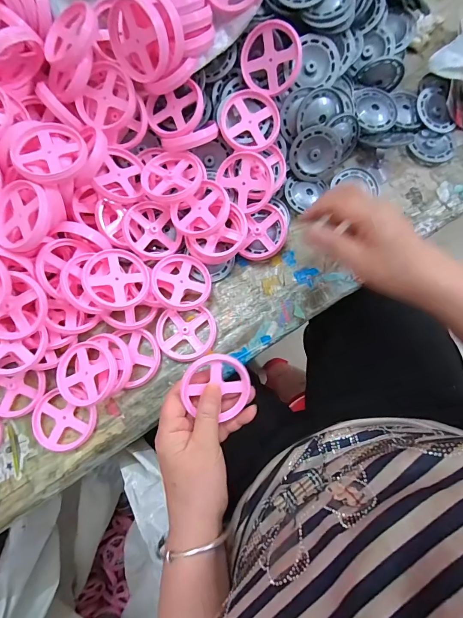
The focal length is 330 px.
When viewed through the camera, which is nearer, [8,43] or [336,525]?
[336,525]

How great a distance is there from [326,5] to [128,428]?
486 millimetres

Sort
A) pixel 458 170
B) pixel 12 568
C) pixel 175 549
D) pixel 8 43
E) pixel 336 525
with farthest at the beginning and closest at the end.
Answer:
pixel 12 568 → pixel 458 170 → pixel 8 43 → pixel 175 549 → pixel 336 525

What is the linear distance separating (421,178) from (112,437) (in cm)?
46.6

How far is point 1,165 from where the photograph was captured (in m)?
0.326

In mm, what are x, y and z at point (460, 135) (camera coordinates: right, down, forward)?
(283, -214, 414)

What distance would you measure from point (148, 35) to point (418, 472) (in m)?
0.420

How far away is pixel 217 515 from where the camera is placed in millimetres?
280

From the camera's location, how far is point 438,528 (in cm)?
18.1

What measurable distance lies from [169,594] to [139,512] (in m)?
0.108

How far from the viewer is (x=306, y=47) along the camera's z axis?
1.179 ft

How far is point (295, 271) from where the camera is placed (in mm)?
385

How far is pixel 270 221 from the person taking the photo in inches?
14.92

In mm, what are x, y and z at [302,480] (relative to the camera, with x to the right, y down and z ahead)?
(60, 145, 284)

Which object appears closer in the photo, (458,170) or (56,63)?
(56,63)

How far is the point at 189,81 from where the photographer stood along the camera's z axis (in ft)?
1.158

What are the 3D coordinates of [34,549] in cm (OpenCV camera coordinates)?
(-28.2, 34.3, 47.9)

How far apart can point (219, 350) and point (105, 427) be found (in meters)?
0.145

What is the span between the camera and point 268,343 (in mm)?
372

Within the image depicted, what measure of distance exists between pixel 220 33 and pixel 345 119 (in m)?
0.163

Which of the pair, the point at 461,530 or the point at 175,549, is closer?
the point at 461,530

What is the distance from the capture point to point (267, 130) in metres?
0.377

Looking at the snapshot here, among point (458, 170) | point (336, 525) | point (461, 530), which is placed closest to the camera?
point (461, 530)
